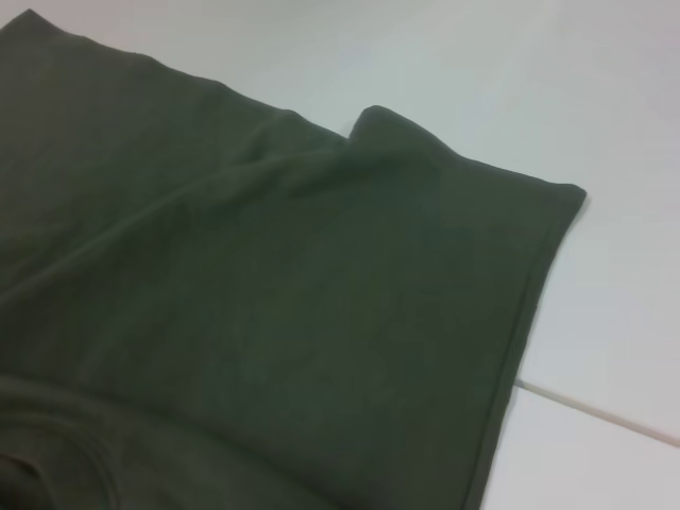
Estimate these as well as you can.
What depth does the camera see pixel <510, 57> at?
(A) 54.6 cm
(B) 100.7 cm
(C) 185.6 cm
(A)
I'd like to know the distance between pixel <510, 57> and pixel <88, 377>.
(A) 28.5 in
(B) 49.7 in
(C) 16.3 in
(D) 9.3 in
(C)
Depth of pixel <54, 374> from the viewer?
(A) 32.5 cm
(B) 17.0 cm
(A)
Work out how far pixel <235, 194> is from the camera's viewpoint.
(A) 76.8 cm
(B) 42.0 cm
(B)
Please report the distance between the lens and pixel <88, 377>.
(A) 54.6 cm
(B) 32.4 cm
(B)
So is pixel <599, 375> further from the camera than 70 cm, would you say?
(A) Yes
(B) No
(B)
